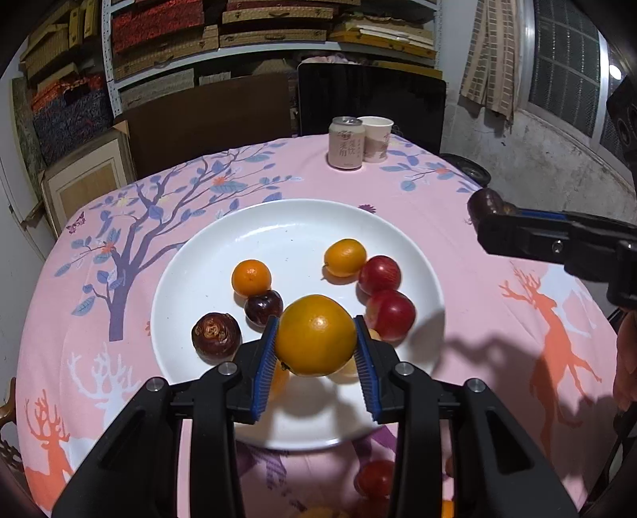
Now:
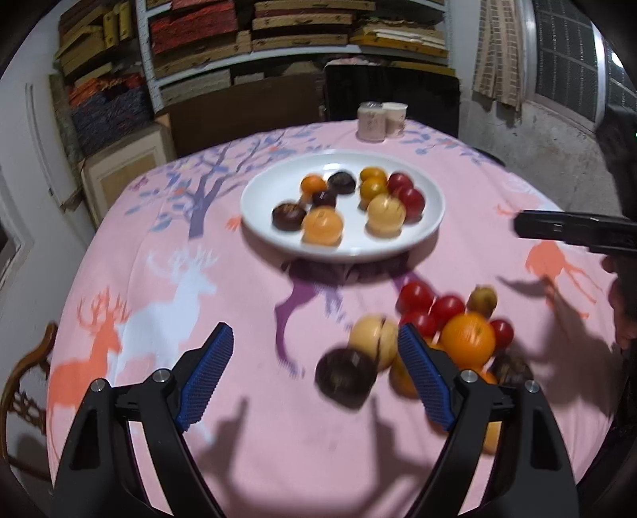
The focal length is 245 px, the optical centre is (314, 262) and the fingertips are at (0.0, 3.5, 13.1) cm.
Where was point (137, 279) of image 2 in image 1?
[65, 393]
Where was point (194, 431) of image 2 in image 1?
out of view
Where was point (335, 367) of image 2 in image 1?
out of view
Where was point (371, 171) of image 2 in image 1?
[339, 251]
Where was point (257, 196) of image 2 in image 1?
[177, 289]
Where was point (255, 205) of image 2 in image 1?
[172, 306]
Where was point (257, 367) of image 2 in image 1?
out of view
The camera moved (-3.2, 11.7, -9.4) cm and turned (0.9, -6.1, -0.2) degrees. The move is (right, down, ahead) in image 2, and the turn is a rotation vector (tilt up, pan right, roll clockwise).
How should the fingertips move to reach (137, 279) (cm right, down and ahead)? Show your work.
Same point in image 1: (65, 393)
Lens distortion: too large to triangulate
Depth ≈ 24.0 cm
Right of the camera ≈ -21.4 cm
Down from the camera ≈ 2.1 cm
Offset = (right, down, depth) − fingertips = (-21.4, 2.1, 24.0) − (0.0, 3.5, 13.1) = (-21.4, -1.4, 10.9) cm
Between the fingers? no
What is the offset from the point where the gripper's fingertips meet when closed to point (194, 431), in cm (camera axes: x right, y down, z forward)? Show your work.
Same point in image 1: out of view, so can't triangulate
Depth ≈ 13.1 cm
Right of the camera ≈ -8.8 cm
Down from the camera ≈ 12.3 cm
Offset = (right, down, depth) − fingertips = (-8.8, 12.3, 13.1) − (0.0, 3.5, 13.1) = (-8.8, 8.8, 0.0) cm
Between the fingers? no
